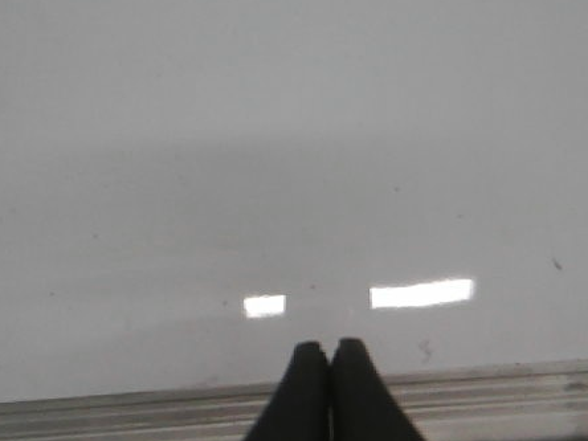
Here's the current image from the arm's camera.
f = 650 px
I'd like the distance from the camera to the point at column 101, row 333.
a. 17 centimeters
b. 25 centimeters

a.

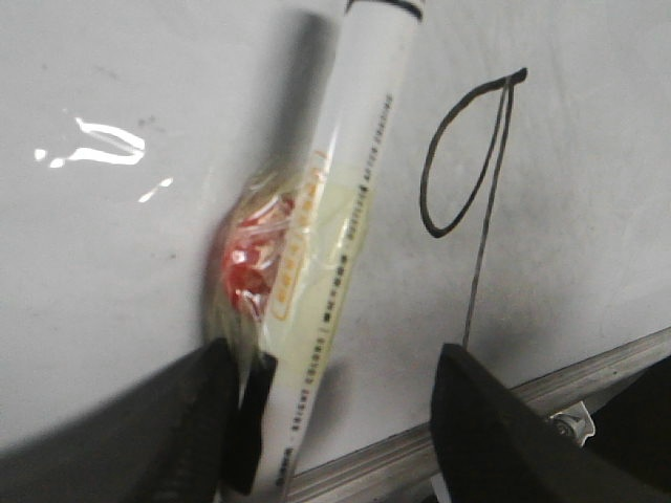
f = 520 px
I'd like the distance from the camera to the point at column 29, row 279.
a. 30 centimeters
b. 10 centimeters
c. 51 centimeters
d. 17 centimeters

b.

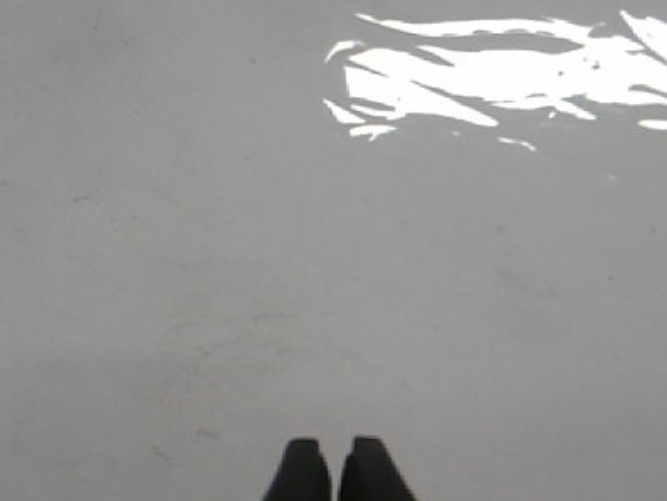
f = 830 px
I'd like the distance from the camera to the point at column 309, row 400.
a. 10 centimeters
b. 21 centimeters

b.

